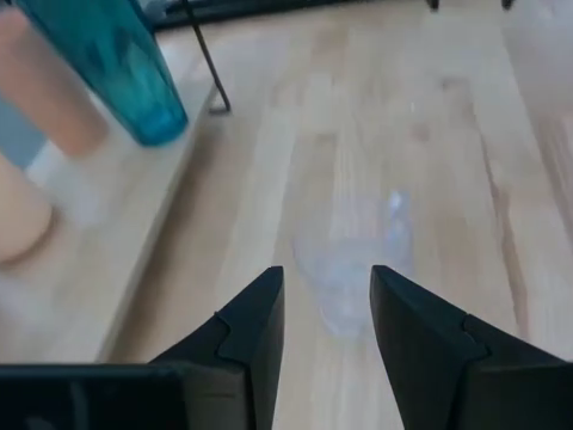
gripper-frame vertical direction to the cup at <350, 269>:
down
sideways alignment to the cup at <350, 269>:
3.6 cm to the right
